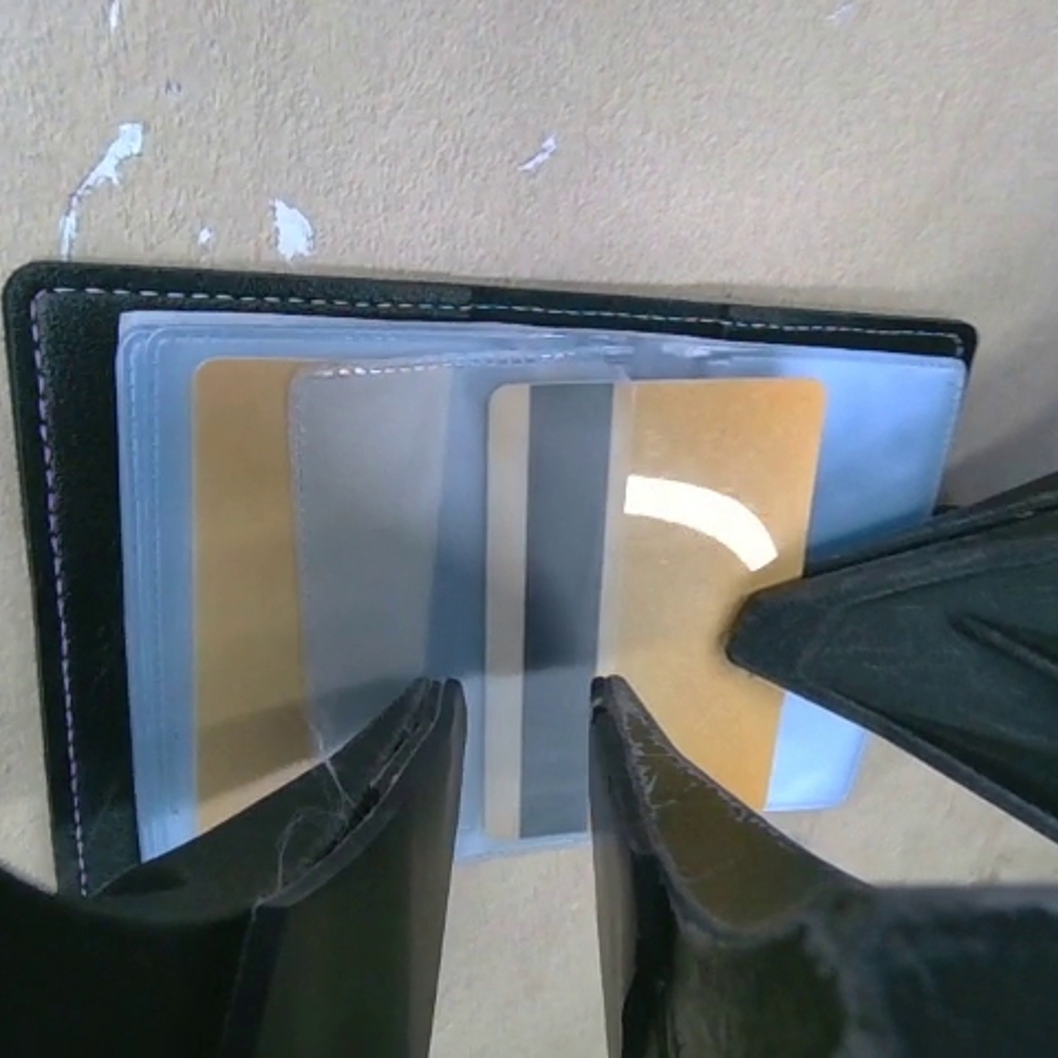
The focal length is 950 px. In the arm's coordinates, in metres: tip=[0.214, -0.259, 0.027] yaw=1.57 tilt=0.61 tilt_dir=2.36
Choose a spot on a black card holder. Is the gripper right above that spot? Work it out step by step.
Black card holder: at (67, 298)
Going straight down, the gripper lands at: (501, 671)
Error right in the image ≈ -0.052 m
Error up in the image ≈ 0.063 m
Image right, in the arm's axes = (cos(yaw), sin(yaw)) = (cos(1.57), sin(1.57)) = (0.001, 1.000)
Image up, in the arm's axes = (-sin(yaw), cos(yaw)) = (-1.000, 0.001)
Move = error right × image right + error up × image up = -0.052 × (0.001, 1.000) + 0.063 × (-1.000, 0.001) = (-0.063, -0.052) m
Goal = tip + move = (0.214, -0.259) + (-0.063, -0.052) = (0.151, -0.311) m
Length of the move = √((-0.063)² + (-0.052)²) = 0.082 m
Lined up (within 0.02 m)? 0.082 ≥ 0.02, so no
